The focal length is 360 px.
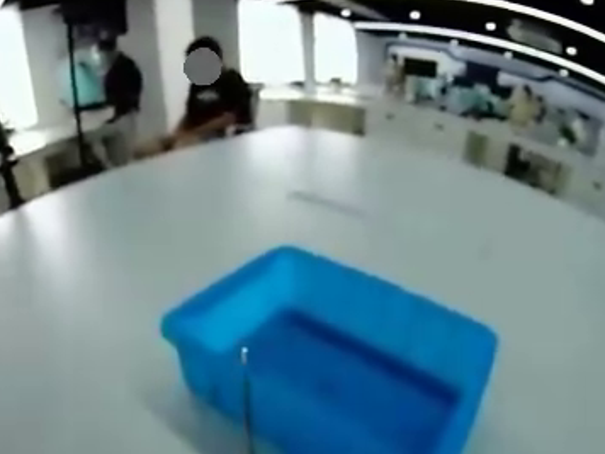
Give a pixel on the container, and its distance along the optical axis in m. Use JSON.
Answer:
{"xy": [332, 376], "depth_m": 0.219}

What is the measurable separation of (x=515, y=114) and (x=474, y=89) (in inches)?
29.08

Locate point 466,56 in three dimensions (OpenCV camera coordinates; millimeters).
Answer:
(2505, -2693, 4623)

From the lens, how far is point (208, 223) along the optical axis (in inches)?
17.28

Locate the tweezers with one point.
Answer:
(243, 427)

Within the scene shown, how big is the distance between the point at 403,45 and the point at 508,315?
612.2 cm

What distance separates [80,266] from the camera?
34.4 cm

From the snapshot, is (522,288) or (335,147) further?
(335,147)

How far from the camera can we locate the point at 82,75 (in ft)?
4.582

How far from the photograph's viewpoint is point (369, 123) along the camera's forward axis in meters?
2.606

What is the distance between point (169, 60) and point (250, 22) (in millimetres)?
1477

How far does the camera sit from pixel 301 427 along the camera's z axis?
0.474ft

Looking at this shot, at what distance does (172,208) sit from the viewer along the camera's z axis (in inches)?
19.34

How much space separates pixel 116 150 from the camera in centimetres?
198.4

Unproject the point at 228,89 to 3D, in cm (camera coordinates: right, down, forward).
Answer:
(-38.9, -82.3, 197.6)

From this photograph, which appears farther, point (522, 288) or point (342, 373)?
point (522, 288)

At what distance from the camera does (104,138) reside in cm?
192.8

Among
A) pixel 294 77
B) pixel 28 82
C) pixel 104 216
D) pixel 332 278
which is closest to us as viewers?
pixel 332 278

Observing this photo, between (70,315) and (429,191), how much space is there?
0.571m
